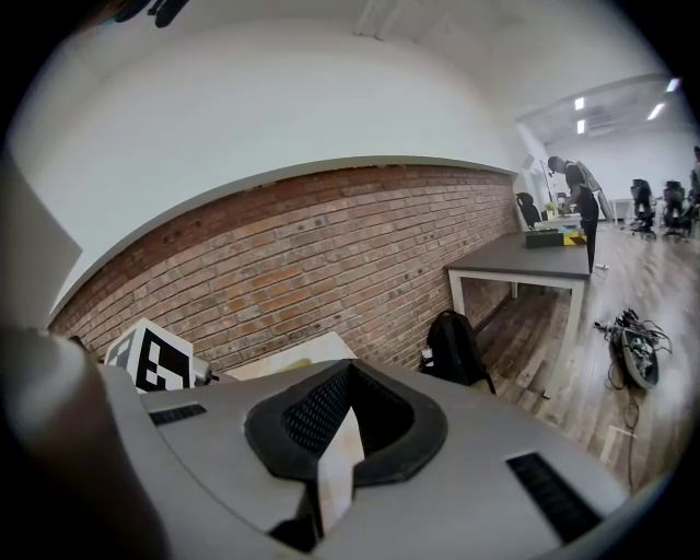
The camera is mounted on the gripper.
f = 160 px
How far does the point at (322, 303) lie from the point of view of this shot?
0.788 m

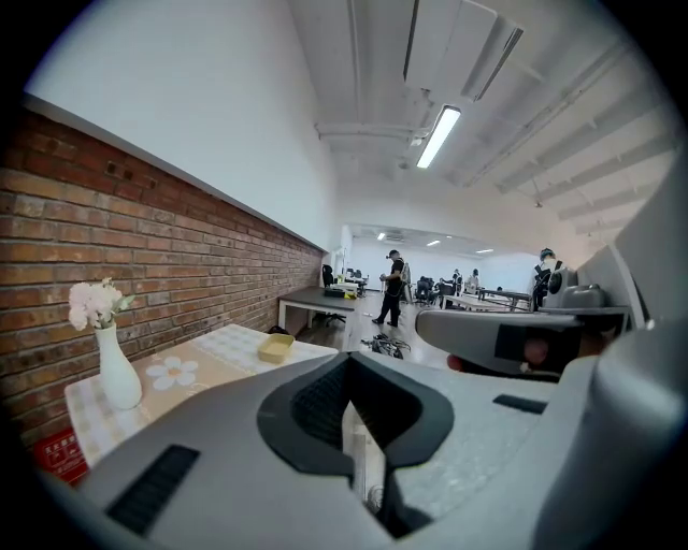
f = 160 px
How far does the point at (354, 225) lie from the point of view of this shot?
3.523 m

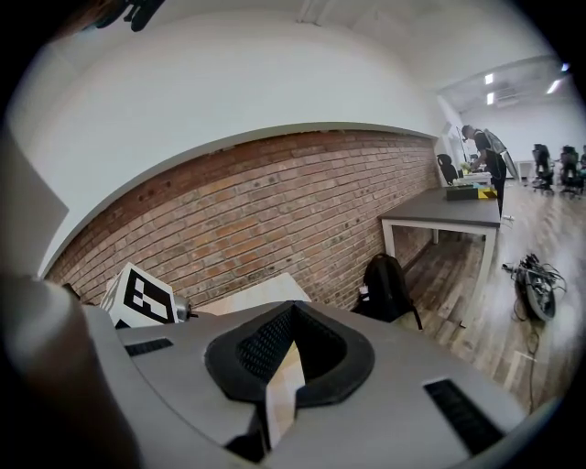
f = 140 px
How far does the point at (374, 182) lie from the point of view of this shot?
0.962 m

